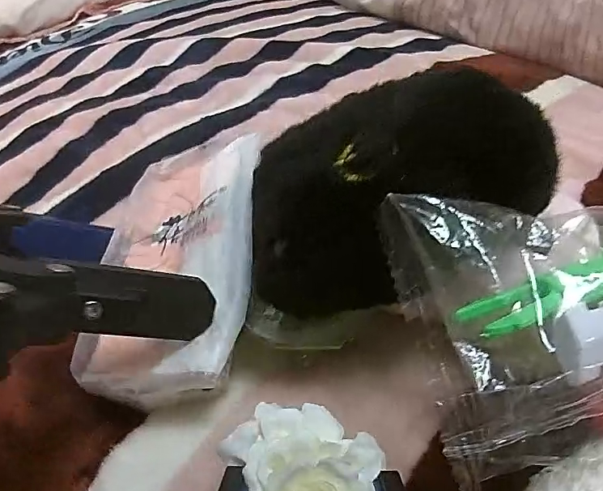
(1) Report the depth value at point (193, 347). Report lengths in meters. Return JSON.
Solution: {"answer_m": 0.138}
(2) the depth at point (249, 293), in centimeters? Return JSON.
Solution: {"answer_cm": 15.0}
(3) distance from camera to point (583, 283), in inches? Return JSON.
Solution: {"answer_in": 4.3}
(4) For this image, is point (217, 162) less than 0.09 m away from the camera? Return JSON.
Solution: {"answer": false}
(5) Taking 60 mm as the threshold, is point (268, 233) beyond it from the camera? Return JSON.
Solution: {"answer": true}
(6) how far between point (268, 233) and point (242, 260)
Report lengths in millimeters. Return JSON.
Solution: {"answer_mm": 17}
